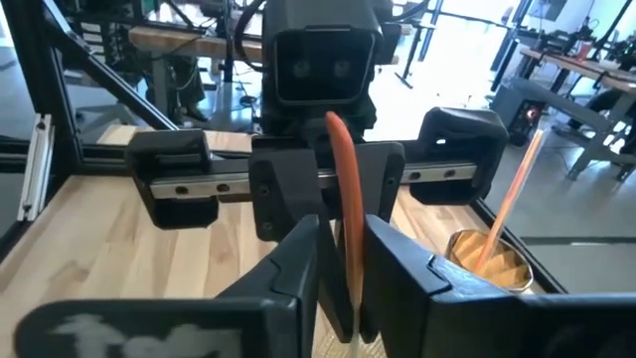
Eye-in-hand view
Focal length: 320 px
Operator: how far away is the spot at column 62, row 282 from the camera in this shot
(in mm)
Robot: About 367 mm.
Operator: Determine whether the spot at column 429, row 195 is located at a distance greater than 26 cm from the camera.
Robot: No.
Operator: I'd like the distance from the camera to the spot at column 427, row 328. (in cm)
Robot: 6.1 cm.
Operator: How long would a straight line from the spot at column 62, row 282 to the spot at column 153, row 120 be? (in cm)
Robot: About 25.1 cm, straight-line.
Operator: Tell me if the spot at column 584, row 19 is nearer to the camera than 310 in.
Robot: Yes.
